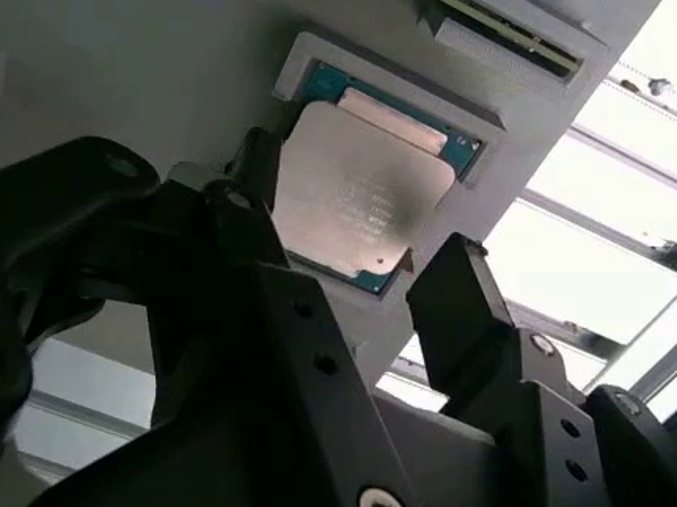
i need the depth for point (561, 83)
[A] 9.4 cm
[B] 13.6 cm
B
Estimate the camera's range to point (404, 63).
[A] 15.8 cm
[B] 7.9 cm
A
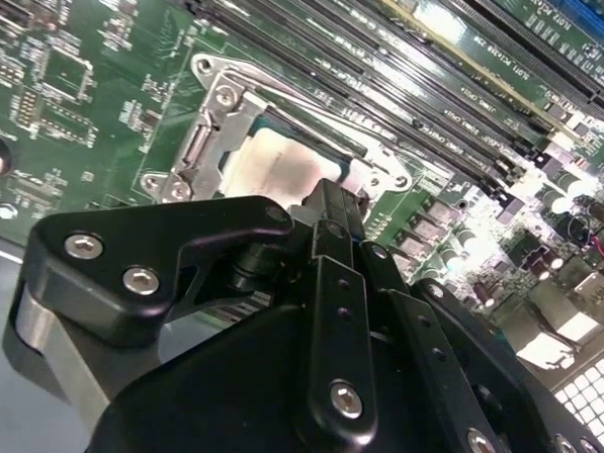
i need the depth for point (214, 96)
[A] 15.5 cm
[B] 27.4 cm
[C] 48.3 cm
A
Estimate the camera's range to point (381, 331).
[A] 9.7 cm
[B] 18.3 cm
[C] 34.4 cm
A
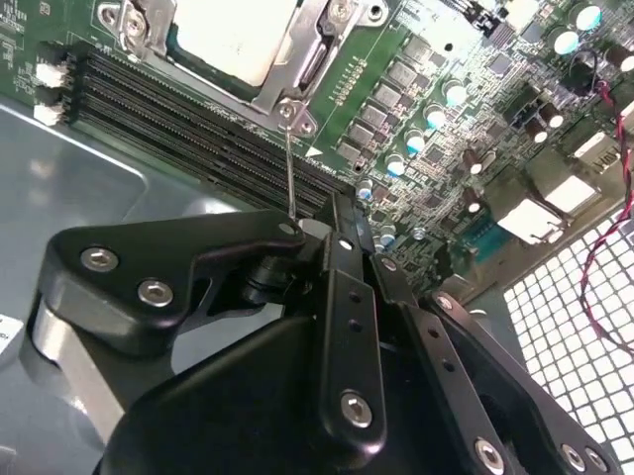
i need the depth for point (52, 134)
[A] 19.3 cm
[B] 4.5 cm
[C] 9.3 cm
A
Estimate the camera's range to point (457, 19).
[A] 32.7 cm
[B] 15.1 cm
B
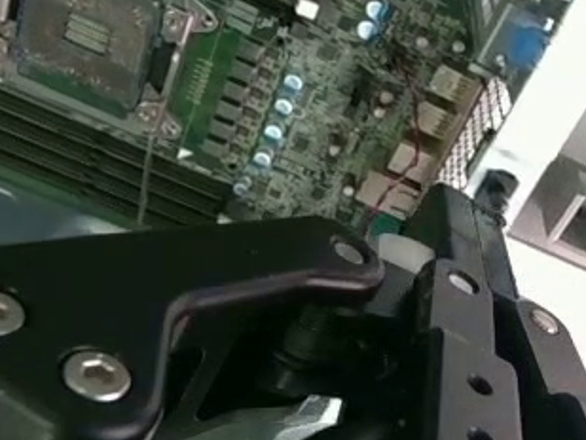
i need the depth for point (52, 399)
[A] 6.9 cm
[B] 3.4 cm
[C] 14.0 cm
A
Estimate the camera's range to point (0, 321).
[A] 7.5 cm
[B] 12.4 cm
A
